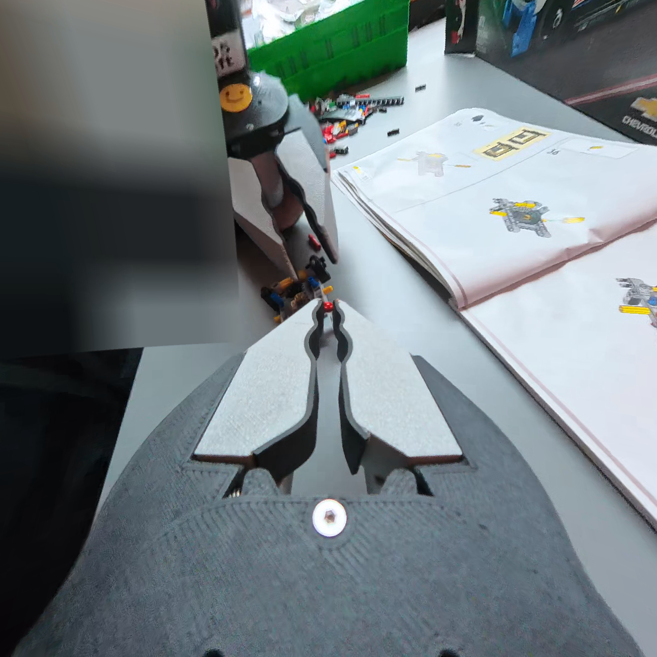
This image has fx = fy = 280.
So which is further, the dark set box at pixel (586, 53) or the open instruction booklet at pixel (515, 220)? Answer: The dark set box is the more distant one.
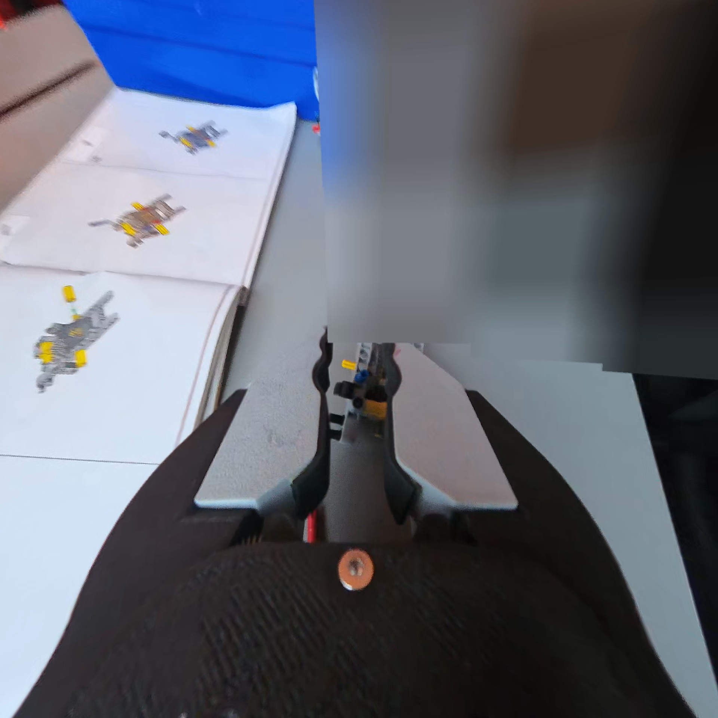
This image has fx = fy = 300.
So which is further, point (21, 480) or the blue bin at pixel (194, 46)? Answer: The blue bin at pixel (194, 46) is the more distant one.
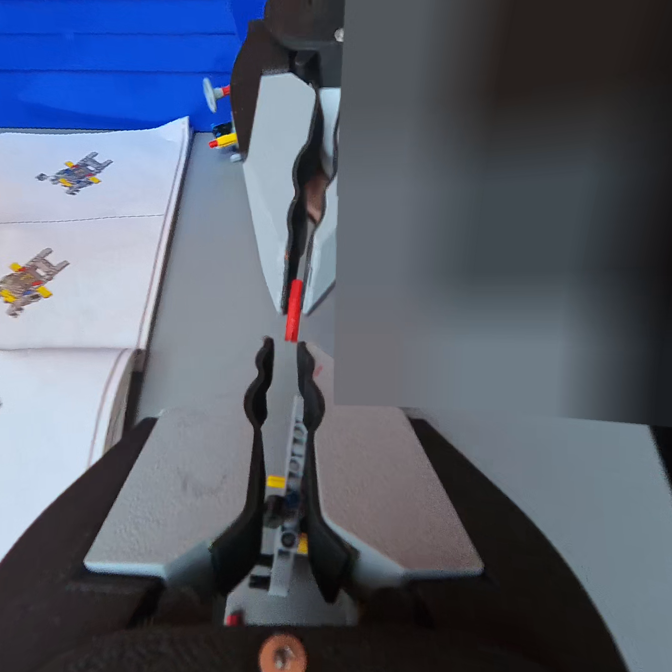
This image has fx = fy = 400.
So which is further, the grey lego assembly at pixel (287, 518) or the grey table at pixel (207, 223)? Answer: The grey table is the more distant one.
